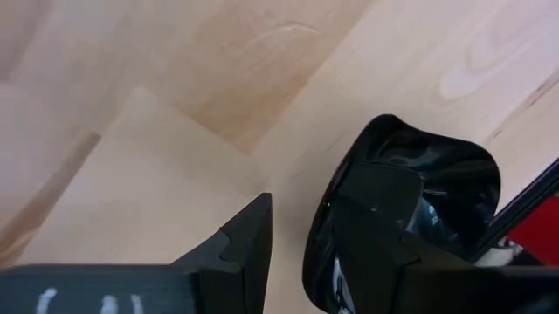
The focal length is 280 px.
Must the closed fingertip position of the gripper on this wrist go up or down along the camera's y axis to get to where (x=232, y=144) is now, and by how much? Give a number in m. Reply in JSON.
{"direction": "up", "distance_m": 0.025}

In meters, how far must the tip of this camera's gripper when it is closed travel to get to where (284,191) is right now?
0.023

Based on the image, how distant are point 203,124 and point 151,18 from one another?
38 mm

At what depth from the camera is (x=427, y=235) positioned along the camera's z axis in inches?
4.56

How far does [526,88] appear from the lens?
0.140m

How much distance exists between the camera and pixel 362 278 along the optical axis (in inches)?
3.11

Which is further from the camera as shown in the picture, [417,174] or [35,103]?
[417,174]

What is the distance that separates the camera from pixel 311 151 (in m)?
0.125

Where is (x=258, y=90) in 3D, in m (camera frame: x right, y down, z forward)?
(-0.009, -0.026, 0.107)

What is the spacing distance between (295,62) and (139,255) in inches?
4.19

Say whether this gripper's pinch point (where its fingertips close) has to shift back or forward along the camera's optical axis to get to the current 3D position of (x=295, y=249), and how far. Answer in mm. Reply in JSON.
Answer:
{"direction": "forward", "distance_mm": 38}

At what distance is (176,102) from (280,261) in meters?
0.095

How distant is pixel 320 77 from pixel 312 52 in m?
0.010

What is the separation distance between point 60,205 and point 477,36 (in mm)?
184

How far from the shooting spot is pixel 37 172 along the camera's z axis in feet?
0.327

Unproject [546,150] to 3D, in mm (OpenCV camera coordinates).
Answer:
(155, -5, 163)

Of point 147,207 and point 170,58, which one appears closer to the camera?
point 170,58

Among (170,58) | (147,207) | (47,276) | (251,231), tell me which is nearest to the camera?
(47,276)

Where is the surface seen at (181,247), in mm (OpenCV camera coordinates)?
(-46, 40, 129)

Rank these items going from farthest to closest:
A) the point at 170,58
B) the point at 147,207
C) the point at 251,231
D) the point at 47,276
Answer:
the point at 147,207 → the point at 170,58 → the point at 251,231 → the point at 47,276

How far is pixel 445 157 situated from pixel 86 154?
0.135 metres

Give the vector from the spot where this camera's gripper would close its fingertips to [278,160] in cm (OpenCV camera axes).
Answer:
(-1.1, -1.8, 1.3)

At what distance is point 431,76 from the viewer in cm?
12.3

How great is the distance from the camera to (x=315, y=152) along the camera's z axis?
0.412 feet

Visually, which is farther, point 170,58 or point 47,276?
point 170,58

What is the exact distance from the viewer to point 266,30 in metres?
0.099

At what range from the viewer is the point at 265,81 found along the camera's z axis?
10.7 cm
